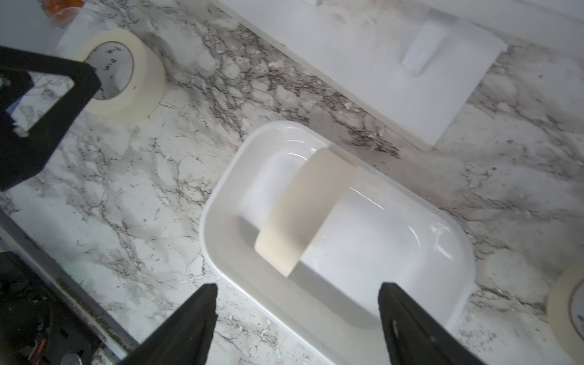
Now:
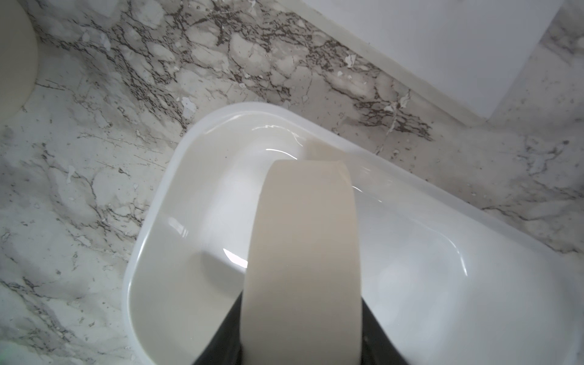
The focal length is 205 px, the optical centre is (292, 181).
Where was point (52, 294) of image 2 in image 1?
[137, 234]
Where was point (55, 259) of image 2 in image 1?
[144, 211]
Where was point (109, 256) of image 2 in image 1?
[179, 213]
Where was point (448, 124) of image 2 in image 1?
[411, 149]
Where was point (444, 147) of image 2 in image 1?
[408, 163]
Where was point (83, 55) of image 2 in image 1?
[189, 90]
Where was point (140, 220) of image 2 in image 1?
[203, 191]
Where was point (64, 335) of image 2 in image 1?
[138, 265]
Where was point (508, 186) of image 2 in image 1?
[454, 194]
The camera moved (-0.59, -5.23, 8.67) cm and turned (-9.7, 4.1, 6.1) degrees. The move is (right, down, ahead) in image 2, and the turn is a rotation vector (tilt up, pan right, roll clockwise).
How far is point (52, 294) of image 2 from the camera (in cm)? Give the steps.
Match in image 1: (137, 234)
Lens distortion: small, but non-square pixels can throw off triangulation
Depth by eye ≈ 18.8 cm
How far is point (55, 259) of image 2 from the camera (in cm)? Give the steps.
Match in image 1: (144, 211)
Lens distortion: small
Corrected for the turn = (144, 211) rotated by (9.7, -4.1, -6.1) degrees = (126, 194)
Shift in x = 126 - 55 = 71 px
Pixels from centre = 126 - 292 = -166 px
Depth = (focal length × move right - pixels from centre × move ahead) / shift = (205 × (-0.59) - (-166) × 8.67) / 71 = (-120.95 - (-1439.22)) / 71 = 1318.27 / 71 = 18.6 cm
